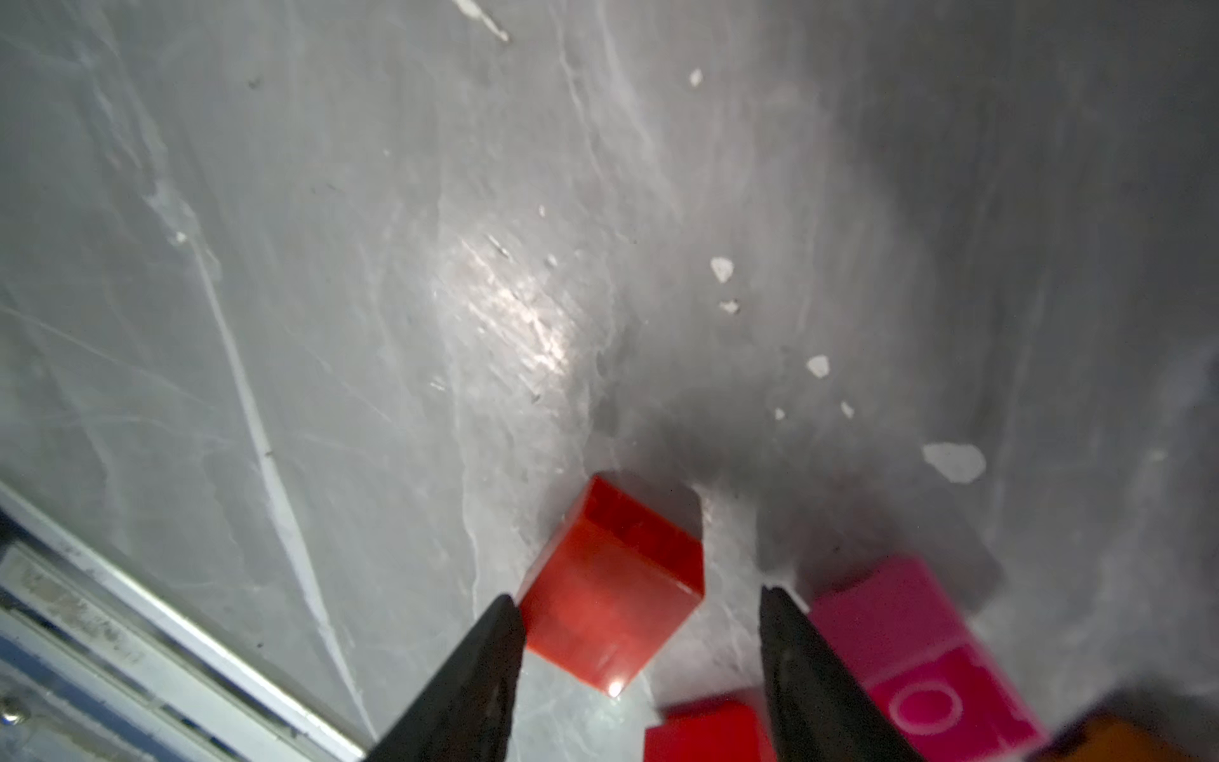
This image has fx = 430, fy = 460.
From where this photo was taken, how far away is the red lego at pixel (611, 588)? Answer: 0.090 m
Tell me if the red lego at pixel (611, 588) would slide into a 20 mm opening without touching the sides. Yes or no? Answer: no
